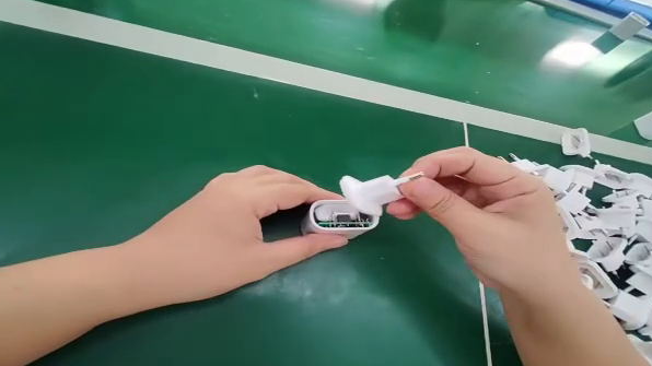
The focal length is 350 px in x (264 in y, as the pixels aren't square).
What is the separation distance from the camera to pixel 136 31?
1.078 ft

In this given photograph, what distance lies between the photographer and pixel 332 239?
24.2cm

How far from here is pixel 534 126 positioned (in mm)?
404

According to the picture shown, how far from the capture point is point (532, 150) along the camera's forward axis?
0.399 m

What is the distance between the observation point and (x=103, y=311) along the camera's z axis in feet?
0.615

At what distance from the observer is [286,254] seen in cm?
22.0

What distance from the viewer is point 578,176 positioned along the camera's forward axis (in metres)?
0.349
